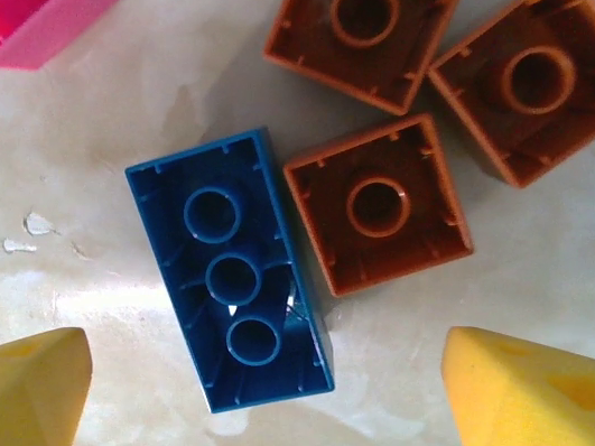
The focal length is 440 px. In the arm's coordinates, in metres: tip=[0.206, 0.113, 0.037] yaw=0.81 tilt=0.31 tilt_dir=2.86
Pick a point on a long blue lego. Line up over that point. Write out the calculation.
Long blue lego: pixel (231, 269)
Spot straight below the gripper: (274, 322)
Error right in the image ≈ -0.012 m
Error up in the image ≈ 0.011 m
Image right, in the arm's axes = (cos(yaw), sin(yaw)) = (cos(0.81), sin(0.81)) = (0.689, 0.724)
Image up, in the arm's axes = (-sin(yaw), cos(yaw)) = (-0.724, 0.689)
Move = error right × image right + error up × image up = -0.012 × (0.689, 0.724) + 0.011 × (-0.724, 0.689) = (-0.016, -0.001) m
Goal = tip + move = (0.206, 0.113) + (-0.016, -0.001) = (0.190, 0.112) m
Distance to move = √((-0.016)² + (-0.001)²) = 0.016 m
Lined up before moving (within 0.02 m)? 0.016 < 0.02, so yes
